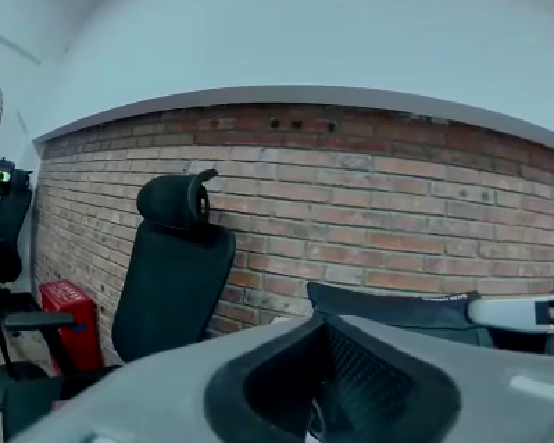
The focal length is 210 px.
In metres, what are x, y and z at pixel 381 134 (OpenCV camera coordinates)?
(0.317, -0.280, 0.572)

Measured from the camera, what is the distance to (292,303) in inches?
24.52

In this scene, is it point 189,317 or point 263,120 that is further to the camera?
point 263,120

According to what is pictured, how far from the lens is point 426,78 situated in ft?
1.335

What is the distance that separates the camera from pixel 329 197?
610 millimetres

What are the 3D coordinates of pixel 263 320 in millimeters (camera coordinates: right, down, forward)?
(-53, 316, 650)

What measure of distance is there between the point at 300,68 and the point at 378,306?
24.62 inches

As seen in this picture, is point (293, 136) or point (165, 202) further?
point (293, 136)

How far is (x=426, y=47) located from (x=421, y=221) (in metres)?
0.539

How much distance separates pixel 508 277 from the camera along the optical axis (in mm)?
406

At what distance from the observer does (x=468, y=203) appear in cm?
47.1

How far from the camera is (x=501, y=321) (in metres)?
0.106

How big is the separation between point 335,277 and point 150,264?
0.547 metres

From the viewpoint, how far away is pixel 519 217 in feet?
1.318

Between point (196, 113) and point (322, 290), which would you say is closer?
point (322, 290)

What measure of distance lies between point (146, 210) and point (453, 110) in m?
0.955

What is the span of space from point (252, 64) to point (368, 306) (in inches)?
28.14

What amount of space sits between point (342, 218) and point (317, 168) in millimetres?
174

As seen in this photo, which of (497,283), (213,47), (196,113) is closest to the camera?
(497,283)

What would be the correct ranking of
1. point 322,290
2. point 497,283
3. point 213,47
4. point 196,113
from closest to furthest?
point 322,290 → point 497,283 → point 213,47 → point 196,113

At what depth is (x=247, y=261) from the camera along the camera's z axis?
67.6 centimetres

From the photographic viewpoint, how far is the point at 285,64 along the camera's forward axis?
53.7 cm

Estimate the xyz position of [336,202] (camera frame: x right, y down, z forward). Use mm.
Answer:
(176, -58, 602)
